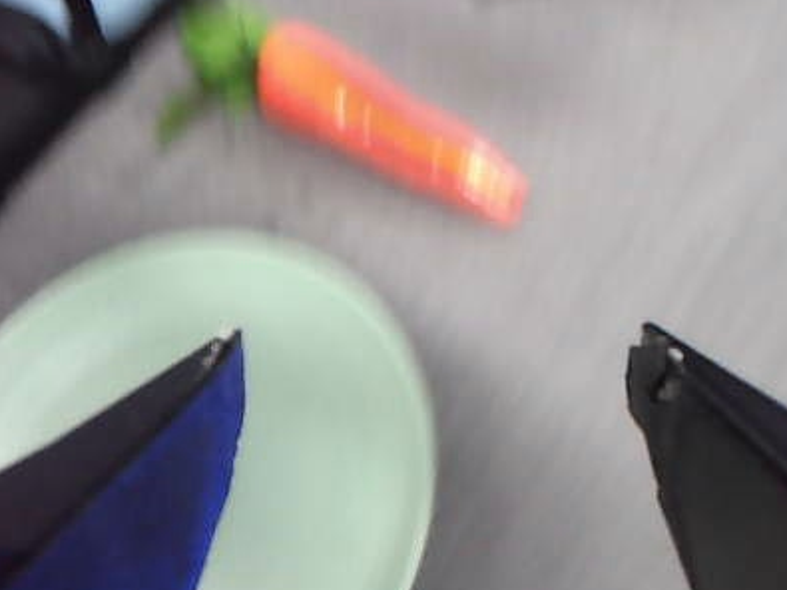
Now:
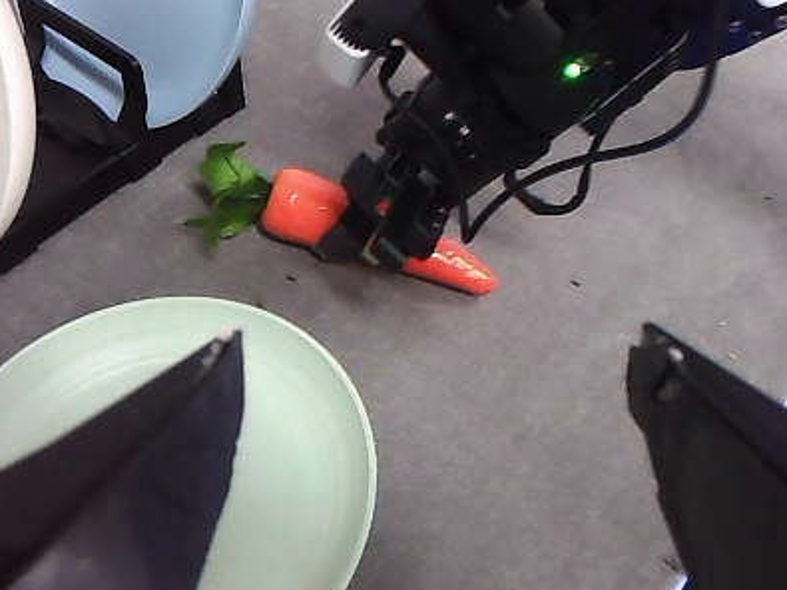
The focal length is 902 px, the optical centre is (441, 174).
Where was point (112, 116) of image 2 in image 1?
[55, 24]
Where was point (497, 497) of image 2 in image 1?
[590, 437]
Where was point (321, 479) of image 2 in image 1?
[368, 449]
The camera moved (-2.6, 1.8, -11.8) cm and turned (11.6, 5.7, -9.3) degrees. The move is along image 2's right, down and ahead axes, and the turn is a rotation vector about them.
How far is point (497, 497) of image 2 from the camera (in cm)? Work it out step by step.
Same point in image 1: (590, 437)
Lens distortion: small
Corrected for the turn = (590, 437) rotated by (-11.6, -5.7, 9.3) degrees = (445, 662)
Disparity in y = 662 − 497 = 165 px
Pixels from centre = 662 − 174 = 488 px
Depth = (focal length × move down − pixels from centre × move ahead) / disparity = (902 × 1.8 − 488 × (-11.8)) / 165 = (1623.6 − (-5758.4)) / 165 = 7382 / 165 = 44.7 cm
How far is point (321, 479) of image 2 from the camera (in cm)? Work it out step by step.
Same point in image 1: (368, 449)
Lens distortion: small
Corrected for the turn = (368, 449) rotated by (-11.6, -5.7, 9.3) degrees = (202, 645)
Disparity in y = 645 − 479 = 166 px
Pixels from centre = 645 − 174 = 471 px
Depth = (focal length × move down − pixels from centre × move ahead) / disparity = (902 × 1.8 − 471 × (-11.8)) / 166 = (1623.6 − (-5557.8)) / 166 = 7181.4 / 166 = 43.3 cm
